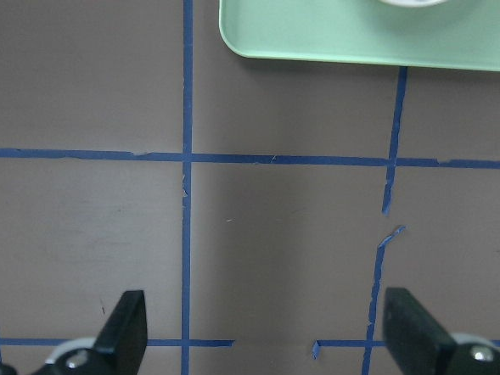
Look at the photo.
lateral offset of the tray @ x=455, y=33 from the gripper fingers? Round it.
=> 22 cm to the right
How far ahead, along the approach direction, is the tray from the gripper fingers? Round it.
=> 32 cm
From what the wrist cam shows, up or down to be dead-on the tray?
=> Up
